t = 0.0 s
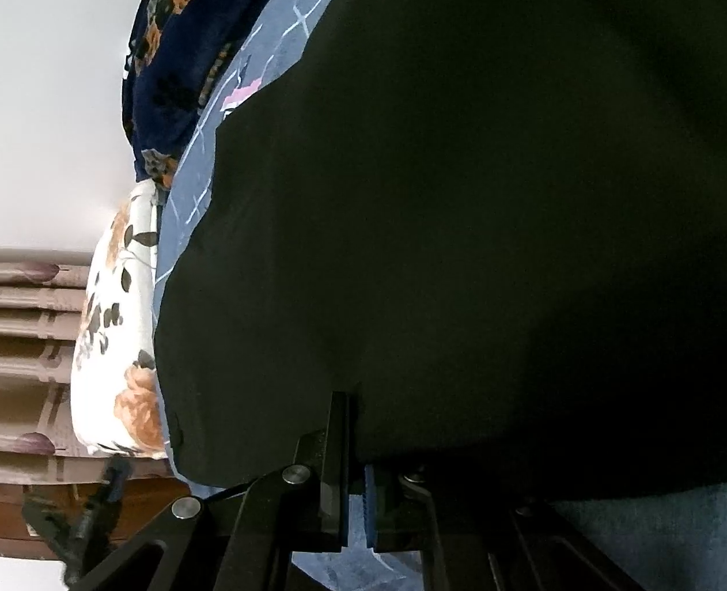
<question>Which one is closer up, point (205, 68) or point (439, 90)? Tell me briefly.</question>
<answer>Point (439, 90).</answer>
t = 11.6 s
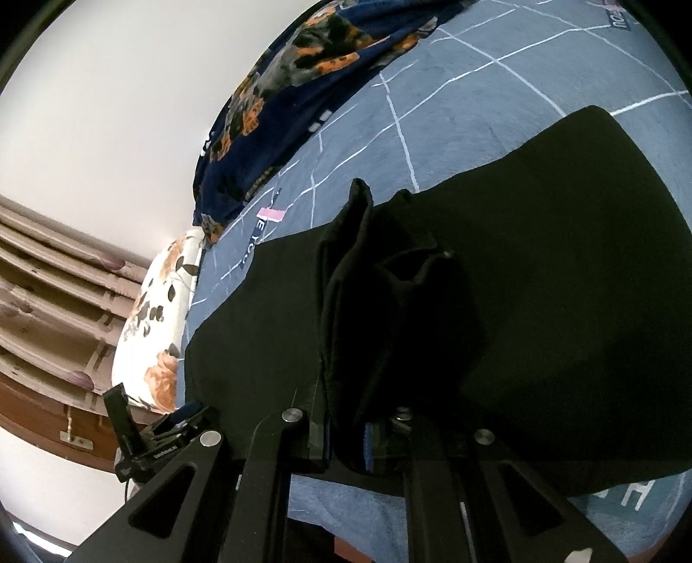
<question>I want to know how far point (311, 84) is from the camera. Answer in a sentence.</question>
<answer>It's roughly 30.5 cm from the lens.</answer>
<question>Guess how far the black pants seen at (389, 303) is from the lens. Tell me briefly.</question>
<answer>Looks like 8.9 cm.</answer>
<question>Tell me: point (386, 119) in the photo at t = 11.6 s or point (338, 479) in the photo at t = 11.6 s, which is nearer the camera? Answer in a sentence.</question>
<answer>Point (338, 479) in the photo at t = 11.6 s is in front.</answer>
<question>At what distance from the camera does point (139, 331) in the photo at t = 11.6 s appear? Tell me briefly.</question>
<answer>About 66.8 cm from the camera.</answer>
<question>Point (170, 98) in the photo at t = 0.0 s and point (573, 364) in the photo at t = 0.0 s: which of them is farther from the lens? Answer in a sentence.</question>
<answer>Point (170, 98) in the photo at t = 0.0 s is farther.</answer>
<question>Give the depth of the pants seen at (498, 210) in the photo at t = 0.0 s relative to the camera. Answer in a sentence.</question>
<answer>It's roughly 8.1 cm from the lens.</answer>
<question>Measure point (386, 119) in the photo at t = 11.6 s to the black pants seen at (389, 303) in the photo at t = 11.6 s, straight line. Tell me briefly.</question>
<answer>Best guess: 24.0 cm.</answer>
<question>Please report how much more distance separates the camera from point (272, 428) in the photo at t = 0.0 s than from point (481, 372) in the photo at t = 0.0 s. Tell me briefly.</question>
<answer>7.3 cm behind.</answer>
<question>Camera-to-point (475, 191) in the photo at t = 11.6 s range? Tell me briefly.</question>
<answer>Somewhere near 12.8 cm.</answer>
